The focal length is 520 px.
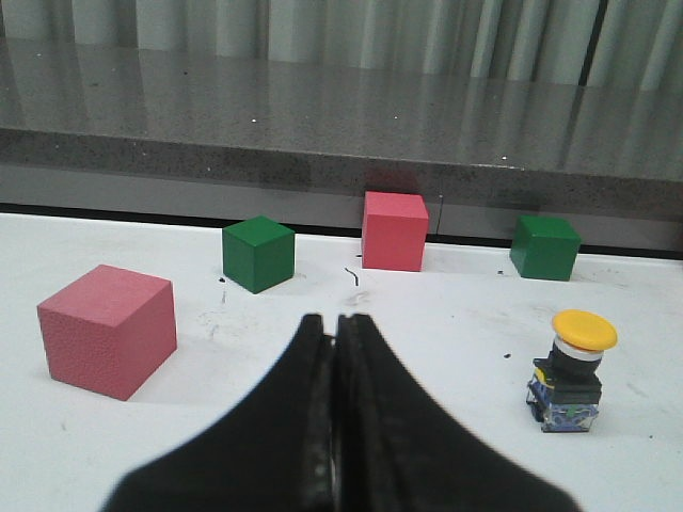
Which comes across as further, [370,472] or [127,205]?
[127,205]

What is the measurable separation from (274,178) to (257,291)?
0.146m

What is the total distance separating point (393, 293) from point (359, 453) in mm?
409

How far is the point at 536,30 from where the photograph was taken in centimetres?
109.5

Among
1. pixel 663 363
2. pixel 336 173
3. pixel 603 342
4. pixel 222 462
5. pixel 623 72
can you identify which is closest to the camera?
pixel 222 462

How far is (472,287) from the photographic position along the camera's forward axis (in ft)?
1.664

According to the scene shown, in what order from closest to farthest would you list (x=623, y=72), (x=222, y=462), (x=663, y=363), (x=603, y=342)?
1. (x=222, y=462)
2. (x=603, y=342)
3. (x=663, y=363)
4. (x=623, y=72)

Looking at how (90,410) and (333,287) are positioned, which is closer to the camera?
(90,410)

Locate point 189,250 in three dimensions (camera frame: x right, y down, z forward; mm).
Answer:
(-156, 18, 533)

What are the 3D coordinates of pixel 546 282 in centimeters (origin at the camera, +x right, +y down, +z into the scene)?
(20.5, 5.0, 52.8)

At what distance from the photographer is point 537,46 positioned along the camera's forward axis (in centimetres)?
111.5

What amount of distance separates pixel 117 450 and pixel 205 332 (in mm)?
119

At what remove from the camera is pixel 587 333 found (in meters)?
0.323

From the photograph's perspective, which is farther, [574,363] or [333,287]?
[333,287]

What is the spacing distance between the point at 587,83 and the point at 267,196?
870mm

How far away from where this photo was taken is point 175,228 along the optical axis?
0.572 m

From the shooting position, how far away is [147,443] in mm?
314

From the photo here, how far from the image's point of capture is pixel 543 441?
341 mm

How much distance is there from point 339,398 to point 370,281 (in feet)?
1.300

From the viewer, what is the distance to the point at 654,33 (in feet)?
3.550

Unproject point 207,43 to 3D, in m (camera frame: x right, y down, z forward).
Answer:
(-0.288, -0.404, 1.124)

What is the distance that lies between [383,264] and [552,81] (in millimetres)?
821

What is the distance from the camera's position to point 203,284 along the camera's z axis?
478 mm
